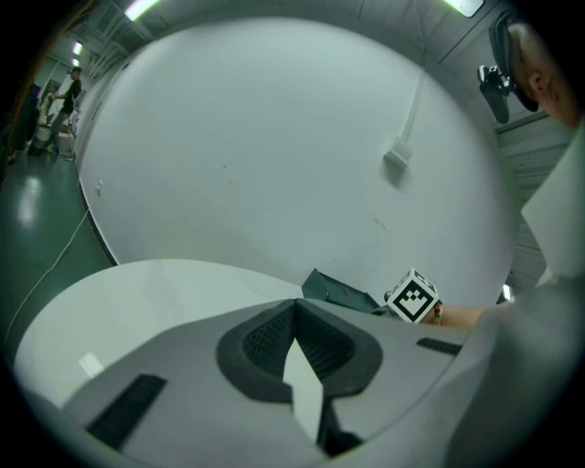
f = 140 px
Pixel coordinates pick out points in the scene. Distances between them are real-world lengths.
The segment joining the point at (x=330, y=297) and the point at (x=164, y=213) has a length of 698 mm.
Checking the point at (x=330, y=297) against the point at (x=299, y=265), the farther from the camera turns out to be the point at (x=299, y=265).
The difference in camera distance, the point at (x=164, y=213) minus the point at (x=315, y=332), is 385 mm.
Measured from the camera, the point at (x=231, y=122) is 415 mm away.
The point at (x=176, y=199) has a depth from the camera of 456 mm.
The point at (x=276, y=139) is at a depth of 418 mm.
